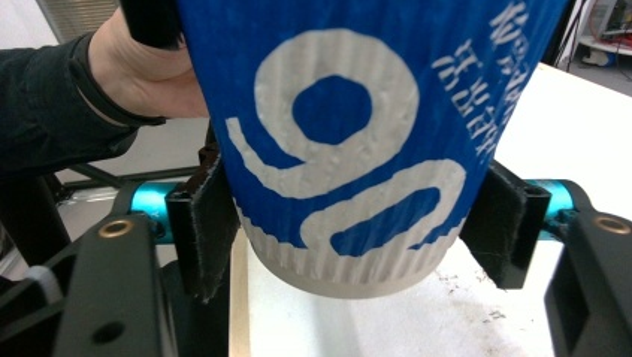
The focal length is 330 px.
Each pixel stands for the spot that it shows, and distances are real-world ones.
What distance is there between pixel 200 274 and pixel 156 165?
1.685 metres

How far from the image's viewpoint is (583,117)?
1.361 ft

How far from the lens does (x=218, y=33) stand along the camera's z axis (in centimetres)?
6.2

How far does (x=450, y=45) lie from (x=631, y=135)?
47.3 cm

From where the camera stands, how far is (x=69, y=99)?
22.3 cm

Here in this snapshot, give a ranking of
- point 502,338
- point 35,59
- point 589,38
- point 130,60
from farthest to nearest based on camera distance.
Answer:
point 589,38 → point 35,59 → point 502,338 → point 130,60

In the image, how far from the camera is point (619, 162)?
333 mm

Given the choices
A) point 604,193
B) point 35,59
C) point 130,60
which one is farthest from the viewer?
point 604,193

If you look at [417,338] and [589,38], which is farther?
[589,38]

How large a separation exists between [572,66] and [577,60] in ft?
0.433

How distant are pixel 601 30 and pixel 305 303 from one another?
3.009m

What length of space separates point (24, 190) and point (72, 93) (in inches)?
8.48

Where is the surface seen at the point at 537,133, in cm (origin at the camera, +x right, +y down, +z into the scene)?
(26.7, -5.4, 38.9)

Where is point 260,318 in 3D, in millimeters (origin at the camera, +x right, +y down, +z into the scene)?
(-38, 97, 224)

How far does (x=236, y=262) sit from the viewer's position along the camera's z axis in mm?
267

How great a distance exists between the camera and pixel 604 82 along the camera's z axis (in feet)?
6.565

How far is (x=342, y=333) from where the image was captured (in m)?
0.211

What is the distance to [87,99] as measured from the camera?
8.41 inches

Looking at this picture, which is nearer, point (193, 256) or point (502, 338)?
point (193, 256)

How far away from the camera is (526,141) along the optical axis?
1.236 feet

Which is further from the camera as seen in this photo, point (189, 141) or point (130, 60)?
point (189, 141)

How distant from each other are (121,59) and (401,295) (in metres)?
0.227

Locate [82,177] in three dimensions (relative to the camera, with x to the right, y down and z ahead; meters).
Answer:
(-1.013, -0.006, 1.403)
